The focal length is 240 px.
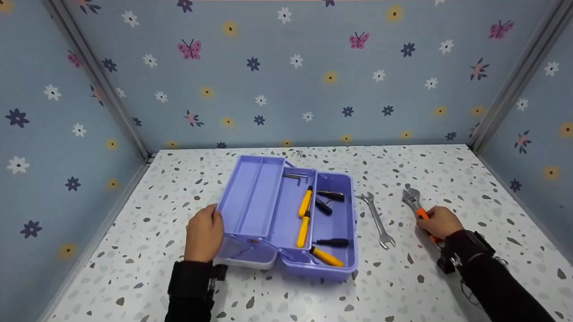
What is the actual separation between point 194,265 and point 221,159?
1.503 ft

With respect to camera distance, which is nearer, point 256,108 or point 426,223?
point 426,223

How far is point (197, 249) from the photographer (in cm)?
40.5

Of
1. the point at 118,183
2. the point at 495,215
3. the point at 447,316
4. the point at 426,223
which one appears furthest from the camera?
the point at 118,183

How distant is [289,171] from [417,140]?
51.7 cm

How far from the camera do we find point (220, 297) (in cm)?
48.9

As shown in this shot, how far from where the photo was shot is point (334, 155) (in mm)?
812

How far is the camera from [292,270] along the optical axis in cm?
52.3

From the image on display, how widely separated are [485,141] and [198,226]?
3.134 feet

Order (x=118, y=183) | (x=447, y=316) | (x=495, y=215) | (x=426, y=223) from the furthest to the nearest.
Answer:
1. (x=118, y=183)
2. (x=495, y=215)
3. (x=426, y=223)
4. (x=447, y=316)

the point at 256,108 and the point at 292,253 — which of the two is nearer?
the point at 292,253

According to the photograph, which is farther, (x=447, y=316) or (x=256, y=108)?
(x=256, y=108)

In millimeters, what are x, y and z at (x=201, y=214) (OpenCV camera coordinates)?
(-171, 95, 440)

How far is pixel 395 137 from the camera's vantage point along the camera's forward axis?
0.844 meters

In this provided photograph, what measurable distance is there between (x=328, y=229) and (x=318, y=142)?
1.163 ft

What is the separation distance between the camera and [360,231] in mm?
595

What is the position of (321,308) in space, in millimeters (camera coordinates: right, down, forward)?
(56, 288, 469)

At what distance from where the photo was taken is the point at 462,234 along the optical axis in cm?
45.7

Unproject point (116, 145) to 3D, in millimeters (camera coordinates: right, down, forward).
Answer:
(-559, -60, 748)

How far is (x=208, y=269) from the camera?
1.317 ft

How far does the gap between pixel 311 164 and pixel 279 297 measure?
0.414 meters

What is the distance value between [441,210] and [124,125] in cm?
94.3

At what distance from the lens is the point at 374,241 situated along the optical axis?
1.880ft
